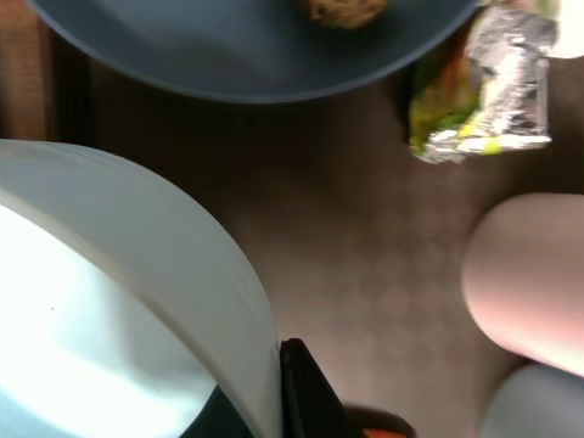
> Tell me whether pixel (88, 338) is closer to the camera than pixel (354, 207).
yep
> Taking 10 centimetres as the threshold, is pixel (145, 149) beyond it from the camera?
yep
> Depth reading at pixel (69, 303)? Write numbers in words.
twelve centimetres
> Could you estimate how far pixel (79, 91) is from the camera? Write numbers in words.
seventeen centimetres
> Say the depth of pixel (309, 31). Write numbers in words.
seventeen centimetres
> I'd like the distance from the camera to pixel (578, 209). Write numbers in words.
fifteen centimetres
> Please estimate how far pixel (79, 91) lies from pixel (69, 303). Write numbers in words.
ten centimetres
